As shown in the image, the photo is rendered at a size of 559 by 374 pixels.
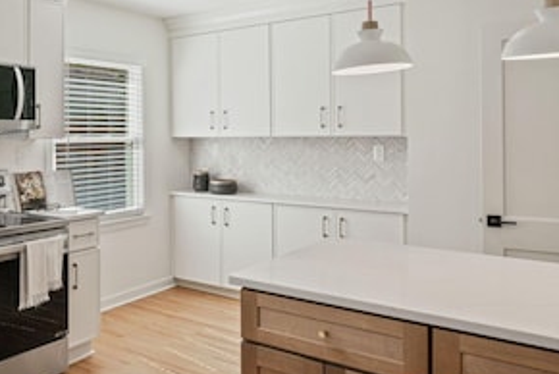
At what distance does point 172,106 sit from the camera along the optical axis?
5.33 meters

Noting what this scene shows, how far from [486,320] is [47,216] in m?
2.52

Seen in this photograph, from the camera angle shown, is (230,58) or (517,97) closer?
(517,97)

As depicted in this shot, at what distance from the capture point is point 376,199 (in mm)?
4910

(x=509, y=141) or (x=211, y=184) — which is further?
(x=211, y=184)

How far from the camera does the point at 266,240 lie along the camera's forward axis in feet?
16.1

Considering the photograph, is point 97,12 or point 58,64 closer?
point 58,64

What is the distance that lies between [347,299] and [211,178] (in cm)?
361

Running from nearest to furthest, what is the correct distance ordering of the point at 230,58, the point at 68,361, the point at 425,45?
the point at 68,361 < the point at 425,45 < the point at 230,58

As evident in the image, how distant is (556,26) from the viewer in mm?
2043

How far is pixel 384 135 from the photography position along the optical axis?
14.7 ft

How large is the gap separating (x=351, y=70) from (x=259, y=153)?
310 centimetres

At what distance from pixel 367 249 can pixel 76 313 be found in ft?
6.20

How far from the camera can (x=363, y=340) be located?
1.96m

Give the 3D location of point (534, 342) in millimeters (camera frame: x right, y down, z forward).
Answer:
(633, 391, 1731)

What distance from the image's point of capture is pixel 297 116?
4.78m

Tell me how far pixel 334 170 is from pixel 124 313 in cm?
210

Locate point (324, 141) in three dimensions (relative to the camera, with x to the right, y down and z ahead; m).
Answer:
(0.35, -0.40, 5.08)

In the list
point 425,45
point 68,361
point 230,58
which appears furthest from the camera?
point 230,58

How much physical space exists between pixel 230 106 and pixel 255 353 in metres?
3.21

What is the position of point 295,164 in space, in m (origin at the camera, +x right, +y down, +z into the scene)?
(0.11, -0.21, 5.21)

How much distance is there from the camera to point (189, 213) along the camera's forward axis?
5.27m

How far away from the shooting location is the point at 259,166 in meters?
5.37
